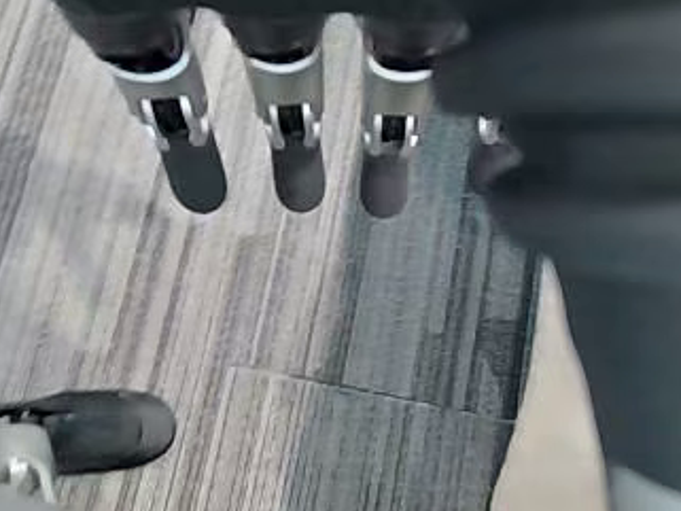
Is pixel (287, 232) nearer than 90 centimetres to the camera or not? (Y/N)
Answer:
Y
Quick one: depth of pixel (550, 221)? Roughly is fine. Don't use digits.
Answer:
Six centimetres
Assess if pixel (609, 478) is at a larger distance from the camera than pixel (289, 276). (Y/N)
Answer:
N
